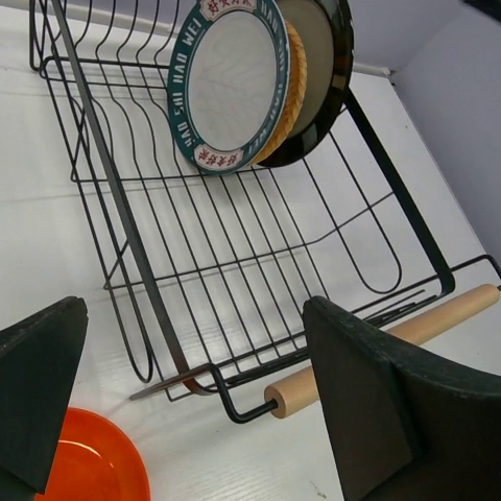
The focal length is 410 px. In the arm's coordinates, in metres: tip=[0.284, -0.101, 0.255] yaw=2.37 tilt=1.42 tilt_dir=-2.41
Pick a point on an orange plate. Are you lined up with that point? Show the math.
Orange plate: at (97, 464)
Where the gripper would land if lowered vertically: (83, 406)
Gap right in the image ~ 0.018 m
Gap up in the image ~ -0.044 m
Image right, in the arm's axes = (cos(yaw), sin(yaw)) = (cos(2.37), sin(2.37)) = (-0.717, 0.697)
Image up, in the arm's axes = (-sin(yaw), cos(yaw)) = (-0.697, -0.717)
Move = gap right * image right + gap up * image up = 0.018 * (-0.717, 0.697) + (-0.044) * (-0.697, -0.717) = (0.018, 0.044) m
Goal = tip + move = (0.284, -0.101) + (0.018, 0.044) = (0.302, -0.057) m
Length of the move = sqrt(0.018**2 + 0.044**2) = 0.048 m
Lined up (within 0.02 m)? 0.048 >= 0.02, so no
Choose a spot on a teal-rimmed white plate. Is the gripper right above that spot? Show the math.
Teal-rimmed white plate: at (230, 62)
Where the gripper would land if lowered vertically: (83, 406)
Gap right in the image ~ 0.088 m
Gap up in the image ~ 0.346 m
Image right, in the arm's axes = (cos(yaw), sin(yaw)) = (cos(2.37), sin(2.37)) = (-0.717, 0.697)
Image up, in the arm's axes = (-sin(yaw), cos(yaw)) = (-0.697, -0.717)
Move = gap right * image right + gap up * image up = 0.088 * (-0.717, 0.697) + 0.346 * (-0.697, -0.717) = (-0.304, -0.187) m
Goal = tip + move = (0.284, -0.101) + (-0.304, -0.187) = (-0.020, -0.288) m
Length of the move = sqrt((-0.304)**2 + (-0.187)**2) = 0.357 m
Lined up (within 0.02 m)? 0.357 >= 0.02, so no
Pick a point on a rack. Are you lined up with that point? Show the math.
Rack: at (213, 261)
Where the gripper would land if lowered vertically: (83, 406)
Gap right in the image ~ 0.121 m
Gap up in the image ~ 0.165 m
Image right, in the arm's axes = (cos(yaw), sin(yaw)) = (cos(2.37), sin(2.37)) = (-0.717, 0.697)
Image up, in the arm's axes = (-sin(yaw), cos(yaw)) = (-0.697, -0.717)
Move = gap right * image right + gap up * image up = 0.121 * (-0.717, 0.697) + 0.165 * (-0.697, -0.717) = (-0.202, -0.034) m
Goal = tip + move = (0.284, -0.101) + (-0.202, -0.034) = (0.082, -0.135) m
Length of the move = sqrt((-0.202)**2 + (-0.034)**2) = 0.205 m
Lined up (within 0.02 m)? 0.205 >= 0.02, so no
